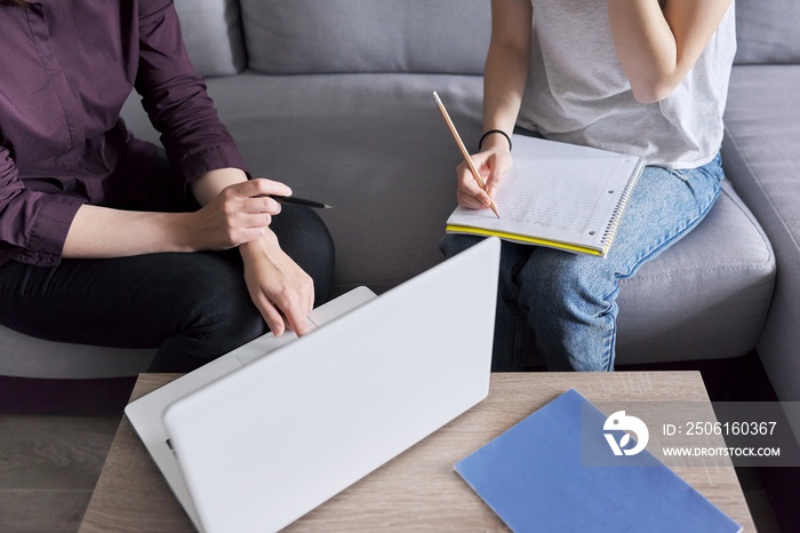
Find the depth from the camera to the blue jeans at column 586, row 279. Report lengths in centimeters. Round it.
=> 136 centimeters.
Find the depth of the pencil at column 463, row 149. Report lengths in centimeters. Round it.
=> 133 centimeters.
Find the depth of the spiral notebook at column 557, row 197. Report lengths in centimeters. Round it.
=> 140 centimeters.
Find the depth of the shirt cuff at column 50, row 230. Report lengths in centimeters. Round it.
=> 133 centimeters.
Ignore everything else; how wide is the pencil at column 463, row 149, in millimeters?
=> 7 millimeters.
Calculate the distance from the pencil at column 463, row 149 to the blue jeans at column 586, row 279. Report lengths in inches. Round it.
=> 8 inches.
